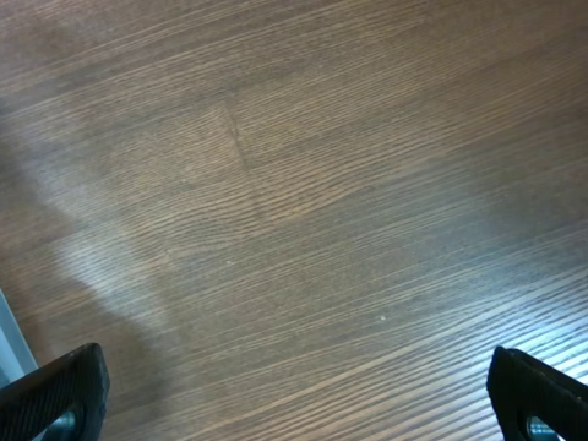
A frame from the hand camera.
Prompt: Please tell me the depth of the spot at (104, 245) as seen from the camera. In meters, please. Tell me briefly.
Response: In this image, the depth of the spot at (104, 245) is roughly 0.295 m.

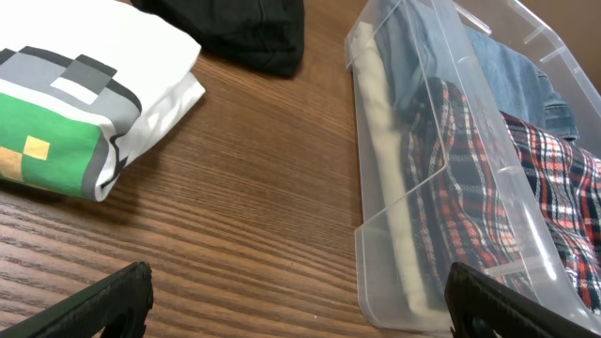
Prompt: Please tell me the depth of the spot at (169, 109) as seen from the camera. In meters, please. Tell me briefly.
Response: In this image, the depth of the spot at (169, 109) is roughly 0.200 m.

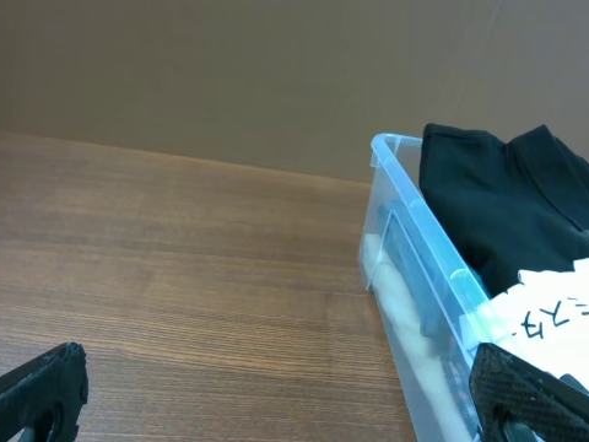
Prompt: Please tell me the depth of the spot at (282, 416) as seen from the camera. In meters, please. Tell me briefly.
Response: In this image, the depth of the spot at (282, 416) is roughly 0.271 m.

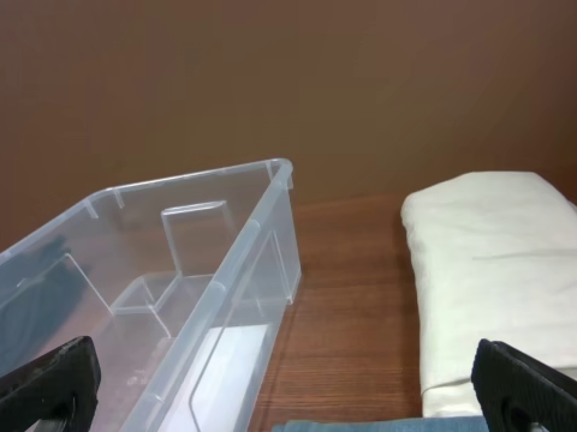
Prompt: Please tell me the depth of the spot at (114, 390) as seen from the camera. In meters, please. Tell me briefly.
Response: In this image, the depth of the spot at (114, 390) is roughly 0.365 m.

